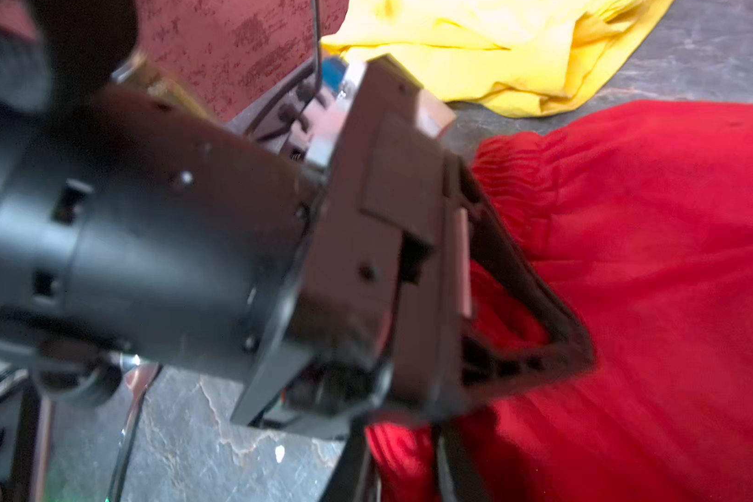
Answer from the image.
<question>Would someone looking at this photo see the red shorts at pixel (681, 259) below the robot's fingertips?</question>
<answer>no</answer>
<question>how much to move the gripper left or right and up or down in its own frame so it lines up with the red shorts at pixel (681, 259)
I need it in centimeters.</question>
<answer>12 cm to the right; 2 cm up</answer>
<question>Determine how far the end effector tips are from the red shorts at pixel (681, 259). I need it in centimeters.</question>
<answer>14 cm</answer>
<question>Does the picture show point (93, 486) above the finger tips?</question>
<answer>no</answer>
